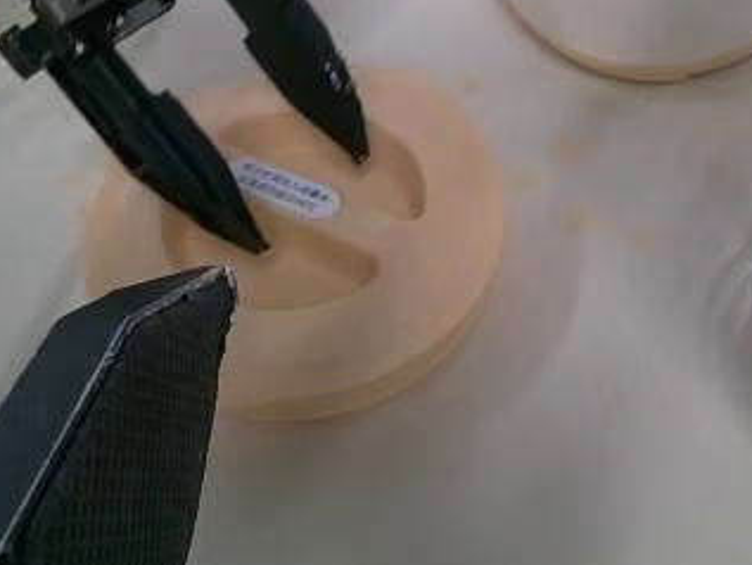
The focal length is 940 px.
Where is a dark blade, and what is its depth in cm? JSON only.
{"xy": [292, 48], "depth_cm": 28.6}
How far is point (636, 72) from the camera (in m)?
0.348
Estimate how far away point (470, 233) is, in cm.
29.6
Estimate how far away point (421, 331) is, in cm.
27.2
